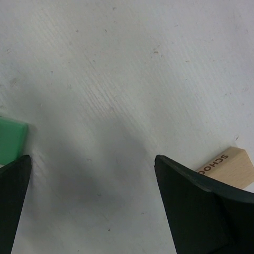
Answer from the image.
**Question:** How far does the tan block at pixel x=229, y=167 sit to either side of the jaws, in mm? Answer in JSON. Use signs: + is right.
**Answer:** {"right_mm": 102}

